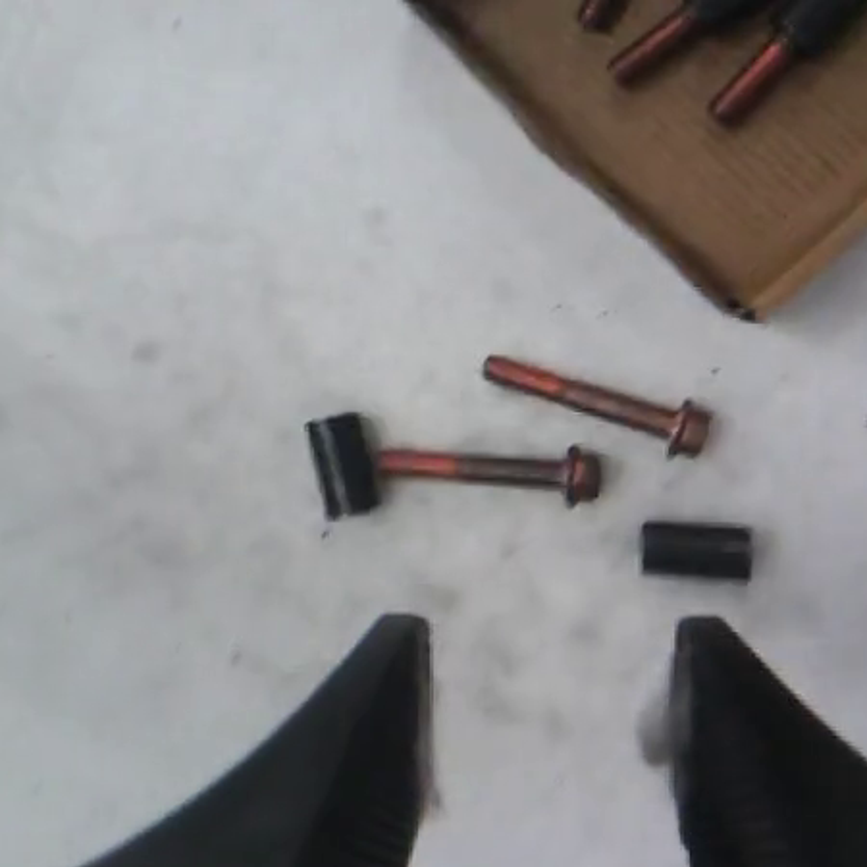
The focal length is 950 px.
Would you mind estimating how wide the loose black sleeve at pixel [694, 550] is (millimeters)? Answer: 17mm
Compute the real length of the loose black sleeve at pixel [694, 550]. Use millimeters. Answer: 33mm
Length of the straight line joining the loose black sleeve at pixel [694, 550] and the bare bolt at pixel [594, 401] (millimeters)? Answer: 55mm
